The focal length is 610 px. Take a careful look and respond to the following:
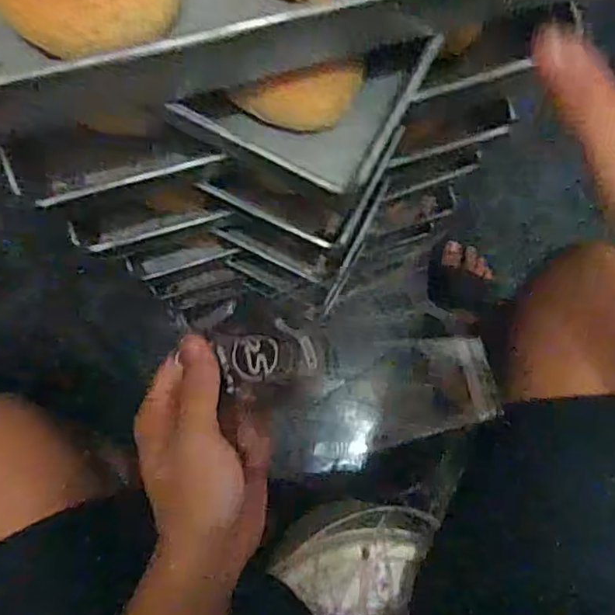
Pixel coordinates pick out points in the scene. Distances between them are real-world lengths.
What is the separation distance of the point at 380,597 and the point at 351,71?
46.3 cm

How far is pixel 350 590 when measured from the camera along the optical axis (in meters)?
0.571

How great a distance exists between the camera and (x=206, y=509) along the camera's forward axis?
33.2 centimetres

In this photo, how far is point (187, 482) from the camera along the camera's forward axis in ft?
1.098

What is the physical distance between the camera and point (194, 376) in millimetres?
354

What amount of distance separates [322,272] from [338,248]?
33mm

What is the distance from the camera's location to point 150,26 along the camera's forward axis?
1.187 feet

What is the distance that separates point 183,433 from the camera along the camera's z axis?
34.2 centimetres

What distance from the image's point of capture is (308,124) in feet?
1.358

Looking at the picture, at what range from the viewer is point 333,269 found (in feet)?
2.152

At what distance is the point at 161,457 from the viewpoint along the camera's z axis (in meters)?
0.339

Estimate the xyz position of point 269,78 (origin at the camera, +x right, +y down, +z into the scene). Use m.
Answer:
(-0.021, -0.139, 0.402)

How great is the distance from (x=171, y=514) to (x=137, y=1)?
0.888 feet

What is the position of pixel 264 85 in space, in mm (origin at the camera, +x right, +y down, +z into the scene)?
(-24, -135, 404)

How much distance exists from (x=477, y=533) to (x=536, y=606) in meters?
0.086

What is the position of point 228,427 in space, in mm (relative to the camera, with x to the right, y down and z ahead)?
(-43, 69, 344)
